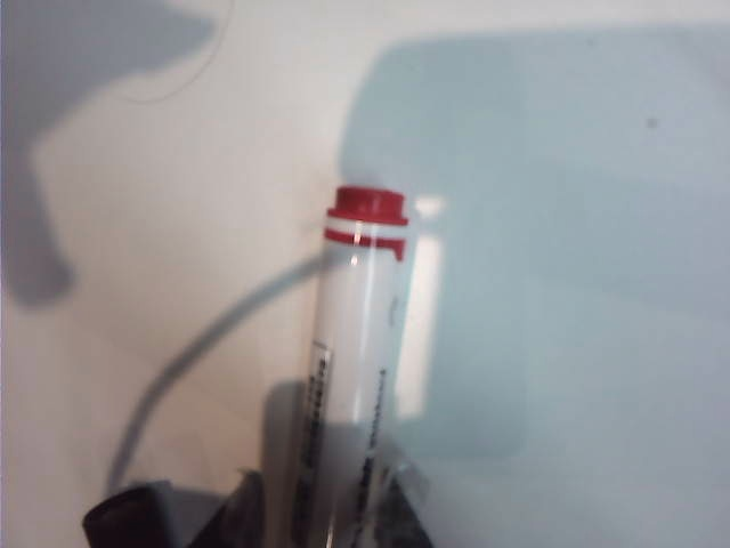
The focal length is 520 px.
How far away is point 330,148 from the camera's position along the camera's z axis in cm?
10.3

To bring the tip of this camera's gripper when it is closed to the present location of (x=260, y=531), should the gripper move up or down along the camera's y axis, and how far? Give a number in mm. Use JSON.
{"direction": "down", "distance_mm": 20}

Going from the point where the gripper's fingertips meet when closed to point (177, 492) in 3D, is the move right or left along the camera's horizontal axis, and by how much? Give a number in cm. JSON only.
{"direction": "left", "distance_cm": 3.7}

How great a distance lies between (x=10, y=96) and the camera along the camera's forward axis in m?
0.120

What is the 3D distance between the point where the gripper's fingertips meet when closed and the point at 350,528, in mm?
15

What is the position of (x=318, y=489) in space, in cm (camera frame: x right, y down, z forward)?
(-1.0, 4.2, 10.0)

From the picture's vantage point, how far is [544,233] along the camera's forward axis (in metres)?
0.095

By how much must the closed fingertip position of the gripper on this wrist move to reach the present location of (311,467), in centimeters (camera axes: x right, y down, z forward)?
(-0.3, 0.0, 0.4)

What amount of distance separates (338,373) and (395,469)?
2.8cm

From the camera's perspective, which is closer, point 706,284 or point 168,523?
point 706,284

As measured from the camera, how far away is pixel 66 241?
12.1 centimetres

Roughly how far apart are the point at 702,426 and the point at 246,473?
0.092 metres

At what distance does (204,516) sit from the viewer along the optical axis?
0.397ft

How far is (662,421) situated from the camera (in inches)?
3.73

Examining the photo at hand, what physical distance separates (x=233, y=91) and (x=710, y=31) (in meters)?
0.086

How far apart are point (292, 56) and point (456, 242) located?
4.9cm

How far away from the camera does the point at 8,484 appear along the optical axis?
0.439ft

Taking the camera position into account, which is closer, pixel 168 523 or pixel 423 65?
pixel 423 65

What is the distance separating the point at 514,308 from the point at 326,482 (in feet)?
0.160

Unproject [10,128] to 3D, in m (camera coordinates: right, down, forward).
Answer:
(-0.084, -0.033, 0.121)

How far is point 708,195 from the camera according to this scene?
8.8 cm

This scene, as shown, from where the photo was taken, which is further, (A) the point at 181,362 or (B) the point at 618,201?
(A) the point at 181,362

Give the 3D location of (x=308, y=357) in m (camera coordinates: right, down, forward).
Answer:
(-0.013, 0.018, 0.110)

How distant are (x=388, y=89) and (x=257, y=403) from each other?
7.1 centimetres

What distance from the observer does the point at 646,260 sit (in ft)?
0.301
